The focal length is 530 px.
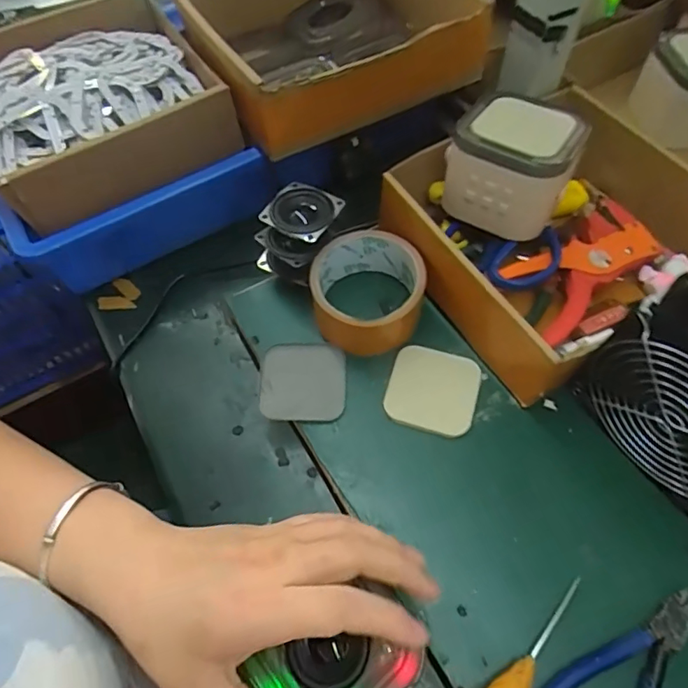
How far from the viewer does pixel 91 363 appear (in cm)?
103.7

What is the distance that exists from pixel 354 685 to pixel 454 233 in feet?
1.076

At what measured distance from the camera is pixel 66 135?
1.449ft

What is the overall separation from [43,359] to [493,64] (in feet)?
2.926

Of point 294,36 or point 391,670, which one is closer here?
point 391,670

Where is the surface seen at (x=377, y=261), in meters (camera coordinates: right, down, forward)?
(0.028, -0.070, 0.451)

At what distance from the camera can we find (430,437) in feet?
1.261

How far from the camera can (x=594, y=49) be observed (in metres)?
0.524

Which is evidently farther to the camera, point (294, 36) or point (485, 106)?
point (294, 36)

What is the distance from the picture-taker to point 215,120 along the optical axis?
0.456 metres

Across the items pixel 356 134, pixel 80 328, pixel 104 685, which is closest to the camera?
pixel 104 685

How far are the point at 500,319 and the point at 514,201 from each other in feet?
0.289

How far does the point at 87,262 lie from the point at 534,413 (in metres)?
0.387

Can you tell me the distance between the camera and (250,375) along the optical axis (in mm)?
446

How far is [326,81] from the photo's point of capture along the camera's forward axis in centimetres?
40.3

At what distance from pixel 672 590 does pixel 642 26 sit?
1.708 feet

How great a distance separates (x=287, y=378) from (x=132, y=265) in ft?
0.648

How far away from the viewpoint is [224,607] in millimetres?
251

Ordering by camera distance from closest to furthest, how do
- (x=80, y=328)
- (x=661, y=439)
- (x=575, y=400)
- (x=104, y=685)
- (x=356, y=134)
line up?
(x=104, y=685) < (x=661, y=439) < (x=575, y=400) < (x=356, y=134) < (x=80, y=328)

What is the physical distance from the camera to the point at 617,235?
16.84 inches

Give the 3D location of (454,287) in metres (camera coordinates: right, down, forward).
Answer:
(0.087, -0.044, 0.420)

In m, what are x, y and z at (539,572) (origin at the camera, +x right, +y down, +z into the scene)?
(0.126, 0.147, 0.343)
